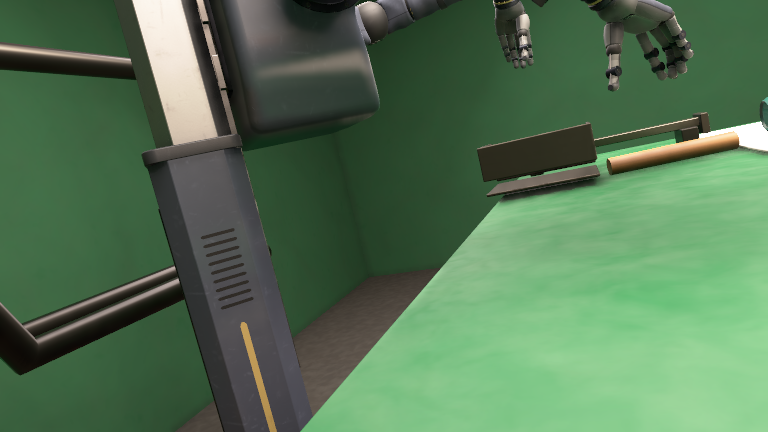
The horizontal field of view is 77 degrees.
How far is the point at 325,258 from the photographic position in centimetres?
315.5

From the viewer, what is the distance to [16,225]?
1504mm

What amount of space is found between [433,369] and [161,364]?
76.67 inches

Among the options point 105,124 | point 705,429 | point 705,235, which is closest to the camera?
point 705,429

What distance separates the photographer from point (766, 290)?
24.2 cm

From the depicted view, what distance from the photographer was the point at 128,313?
2.568 ft

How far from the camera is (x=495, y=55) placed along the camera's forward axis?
120.16 inches

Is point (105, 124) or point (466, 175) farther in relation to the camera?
point (466, 175)

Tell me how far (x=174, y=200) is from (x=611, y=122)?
2.883 metres

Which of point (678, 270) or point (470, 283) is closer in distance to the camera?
point (678, 270)

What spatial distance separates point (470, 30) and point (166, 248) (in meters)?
2.243

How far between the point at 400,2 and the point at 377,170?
2.425 m

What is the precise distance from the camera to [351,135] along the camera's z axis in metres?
3.517

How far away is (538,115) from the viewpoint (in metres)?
3.029

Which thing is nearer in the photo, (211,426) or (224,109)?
(224,109)

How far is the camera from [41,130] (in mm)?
1624

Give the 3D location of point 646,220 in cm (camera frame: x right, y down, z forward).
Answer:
(23.7, 0.4, 43.5)

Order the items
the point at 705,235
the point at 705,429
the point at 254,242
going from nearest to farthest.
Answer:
the point at 705,429
the point at 705,235
the point at 254,242

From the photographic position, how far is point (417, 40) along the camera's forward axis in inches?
126.42

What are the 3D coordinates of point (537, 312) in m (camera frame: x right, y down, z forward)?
(0.091, 0.057, 0.284)

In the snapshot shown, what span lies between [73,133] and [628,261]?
192.0 centimetres

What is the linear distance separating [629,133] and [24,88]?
181.3cm

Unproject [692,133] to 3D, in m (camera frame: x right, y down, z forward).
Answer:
(0.530, -0.142, 0.826)
